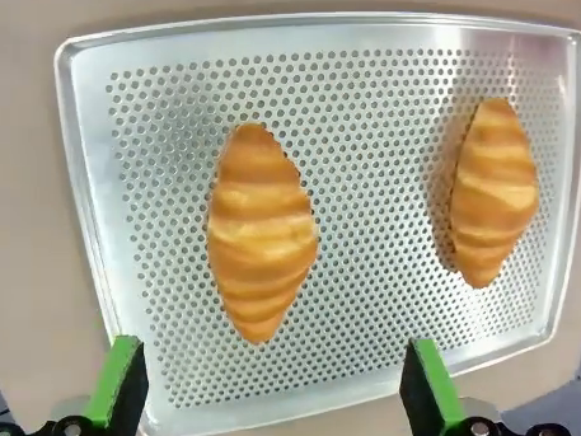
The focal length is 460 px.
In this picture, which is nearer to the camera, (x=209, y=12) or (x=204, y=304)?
(x=209, y=12)

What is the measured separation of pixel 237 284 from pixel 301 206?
0.201 feet

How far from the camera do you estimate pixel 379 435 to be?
0.41m

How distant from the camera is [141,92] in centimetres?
26.4

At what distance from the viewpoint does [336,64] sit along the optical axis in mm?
287

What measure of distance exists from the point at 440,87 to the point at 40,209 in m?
0.29

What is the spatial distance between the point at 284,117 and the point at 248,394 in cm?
21.9

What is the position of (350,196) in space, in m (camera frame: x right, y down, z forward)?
(0.042, -0.015, 0.319)

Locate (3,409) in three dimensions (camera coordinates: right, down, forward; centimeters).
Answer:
(-93.8, 63.4, 121.1)

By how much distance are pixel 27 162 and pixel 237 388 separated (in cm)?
23.1

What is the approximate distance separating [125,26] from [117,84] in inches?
1.44

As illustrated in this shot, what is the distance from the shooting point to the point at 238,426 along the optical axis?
35.0cm

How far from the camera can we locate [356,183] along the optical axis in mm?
317

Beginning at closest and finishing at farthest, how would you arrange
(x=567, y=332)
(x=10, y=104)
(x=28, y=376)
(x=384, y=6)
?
1. (x=10, y=104)
2. (x=384, y=6)
3. (x=28, y=376)
4. (x=567, y=332)

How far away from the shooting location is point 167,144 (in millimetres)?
278

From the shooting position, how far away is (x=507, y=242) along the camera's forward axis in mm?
314

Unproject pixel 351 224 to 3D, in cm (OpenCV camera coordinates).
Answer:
(4.3, 0.5, 32.5)

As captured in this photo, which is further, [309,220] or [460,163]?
[460,163]

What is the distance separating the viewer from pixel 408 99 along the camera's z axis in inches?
12.06

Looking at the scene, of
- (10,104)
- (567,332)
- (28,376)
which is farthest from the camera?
(567,332)

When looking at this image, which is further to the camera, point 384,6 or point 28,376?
point 28,376

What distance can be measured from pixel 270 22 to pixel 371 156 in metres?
0.11

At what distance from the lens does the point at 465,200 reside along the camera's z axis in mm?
312
